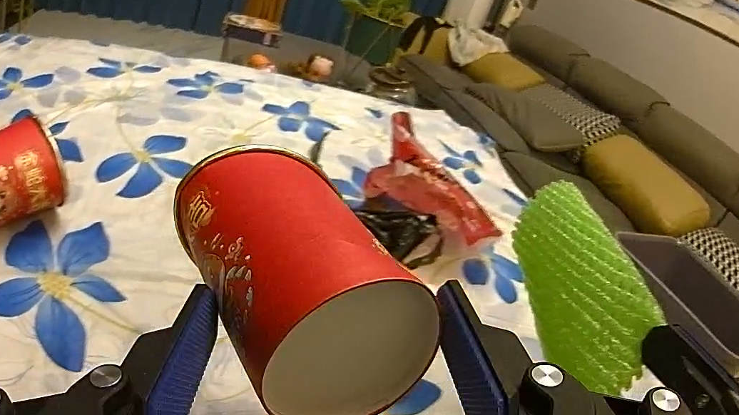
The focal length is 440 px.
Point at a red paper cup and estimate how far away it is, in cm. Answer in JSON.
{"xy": [338, 334], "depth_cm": 9.3}
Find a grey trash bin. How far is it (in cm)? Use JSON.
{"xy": [695, 291], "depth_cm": 42.9}
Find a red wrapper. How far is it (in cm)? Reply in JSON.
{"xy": [413, 179], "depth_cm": 34.8}
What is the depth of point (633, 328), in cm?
12.8
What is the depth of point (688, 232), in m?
1.23
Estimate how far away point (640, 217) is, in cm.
138.5
